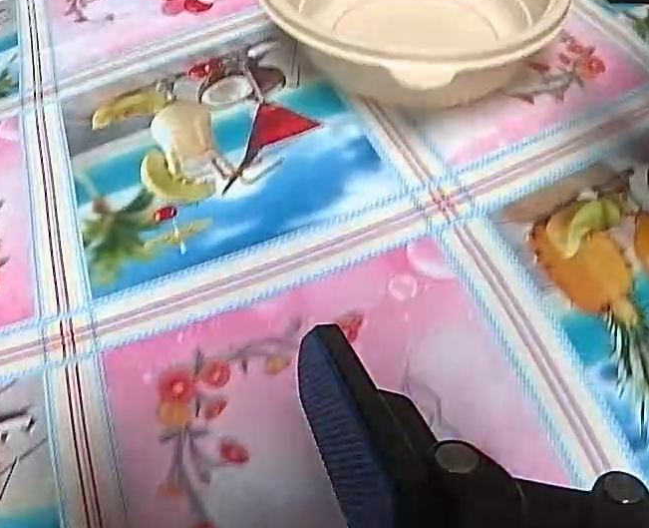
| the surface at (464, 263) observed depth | 21.4 centimetres. |
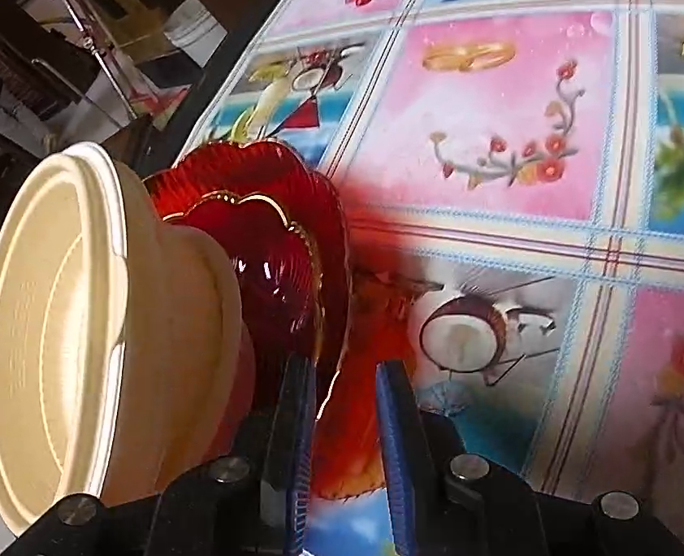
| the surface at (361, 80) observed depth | 27.8 centimetres. |
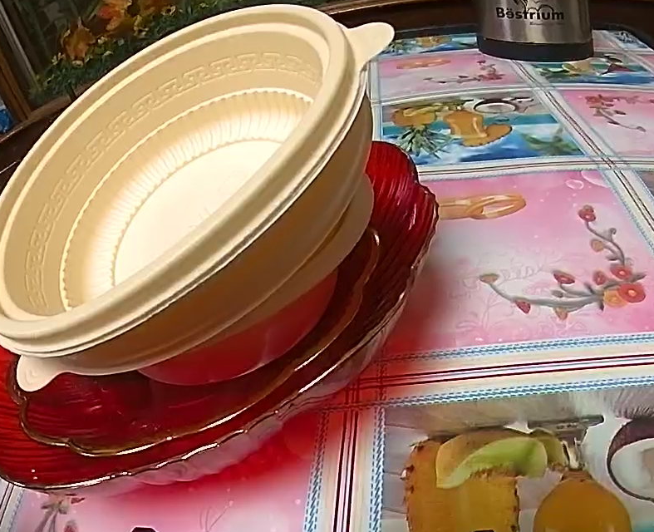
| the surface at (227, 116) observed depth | 20.7 centimetres. |
